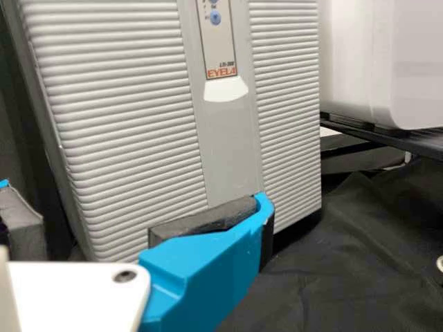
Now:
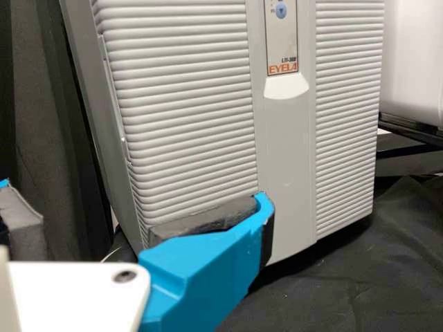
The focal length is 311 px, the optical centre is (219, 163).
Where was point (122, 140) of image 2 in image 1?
[60, 147]
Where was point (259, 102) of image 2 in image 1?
[199, 105]
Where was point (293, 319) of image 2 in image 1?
[246, 315]
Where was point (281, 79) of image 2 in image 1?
[220, 83]
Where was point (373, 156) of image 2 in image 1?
[317, 154]
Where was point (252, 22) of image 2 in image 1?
[187, 28]
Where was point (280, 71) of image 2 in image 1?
[219, 75]
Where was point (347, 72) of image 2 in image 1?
[285, 74]
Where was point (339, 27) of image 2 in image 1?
[274, 32]
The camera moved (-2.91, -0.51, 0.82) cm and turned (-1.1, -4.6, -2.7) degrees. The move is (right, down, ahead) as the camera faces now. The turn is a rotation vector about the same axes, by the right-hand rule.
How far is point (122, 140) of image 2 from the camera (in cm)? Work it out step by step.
Match in image 1: (60, 147)
Lens distortion: small
Without the rotation = (60, 147) rotated by (1.1, 4.6, 2.7) degrees = (91, 135)
Shift in x = 91 - 122 = -31 px
Pixels from centre = 91 - 219 = -128 px
Depth = (focal length * move right - pixels from centre * move ahead) / shift = (311 * (-2.91) - (-128) * 0.82) / (-31) = (-905.01 - (-104.96)) / (-31) = -800.05 / (-31) = 25.8 cm
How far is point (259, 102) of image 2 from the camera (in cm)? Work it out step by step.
Match in image 1: (199, 105)
Lens distortion: small
Without the rotation = (199, 105) rotated by (1.1, 4.6, 2.7) degrees = (227, 99)
Shift in x = 227 - 259 = -32 px
Pixels from centre = 227 - 219 = 8 px
Depth = (focal length * move right - pixels from centre * move ahead) / shift = (311 * (-2.91) - 8 * 0.82) / (-32) = (-905.01 - 6.56) / (-32) = -911.57 / (-32) = 28.5 cm
